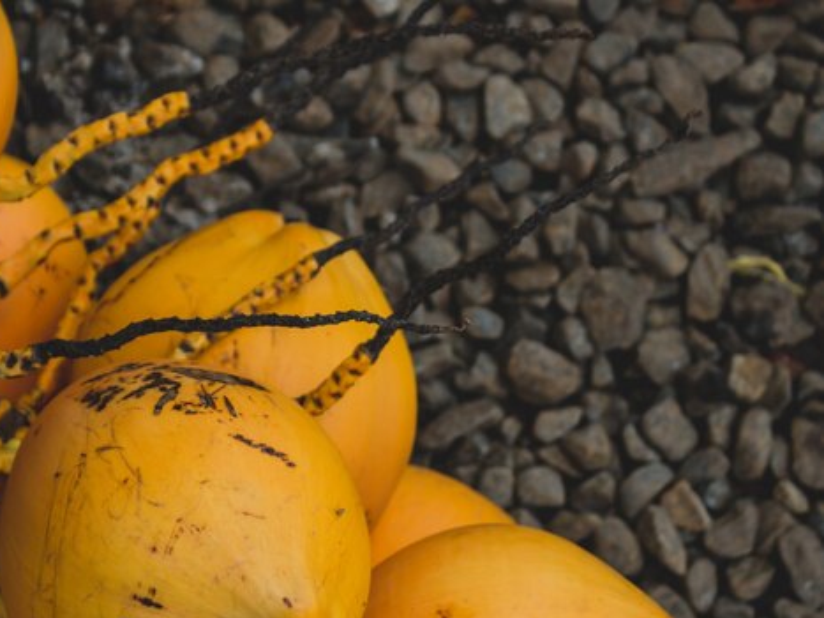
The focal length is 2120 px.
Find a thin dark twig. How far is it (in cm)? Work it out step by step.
Pixel: (214, 327)
Endpoints: (27, 348), (457, 327)
Apparent size = sqrt((457 - 27)^2 + (348 - 327)^2) = 431 px
True size: about 19.0 cm
Depth = focal length * true size / apparent size = 2120 * 19.0 / 431 = 93.5 cm
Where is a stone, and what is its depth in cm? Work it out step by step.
Pixel: (692, 163)
Endpoints: (632, 188), (759, 136)
Apparent size = sqrt((759 - 632)^2 + (188 - 136)^2) = 137 px
True size: about 8.7 cm
Depth = focal length * true size / apparent size = 2120 * 8.7 / 137 = 134.6 cm
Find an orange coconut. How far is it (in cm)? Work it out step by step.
Pixel: (277, 350)
Endpoints: (150, 255), (415, 421)
Apparent size = sqrt((415 - 150)^2 + (421 - 255)^2) = 313 px
True size: about 15.6 cm
Depth = focal length * true size / apparent size = 2120 * 15.6 / 313 = 105.7 cm
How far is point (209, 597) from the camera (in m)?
0.879
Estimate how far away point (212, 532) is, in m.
0.883
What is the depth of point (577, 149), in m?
1.346
